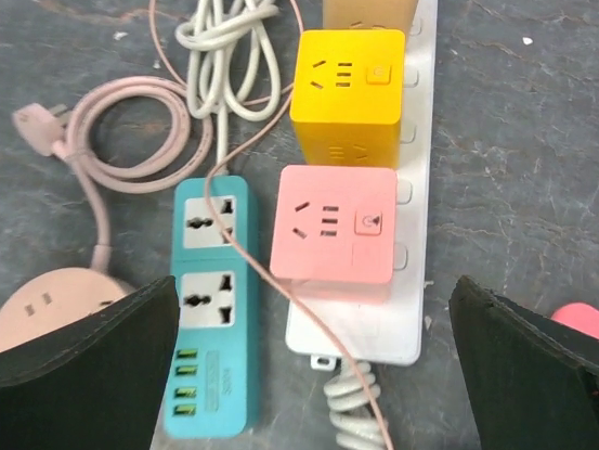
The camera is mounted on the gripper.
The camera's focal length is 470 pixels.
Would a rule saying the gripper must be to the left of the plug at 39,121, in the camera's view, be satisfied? No
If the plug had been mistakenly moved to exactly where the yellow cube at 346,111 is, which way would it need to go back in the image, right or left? Left
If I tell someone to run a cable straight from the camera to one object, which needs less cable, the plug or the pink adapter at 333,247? The pink adapter
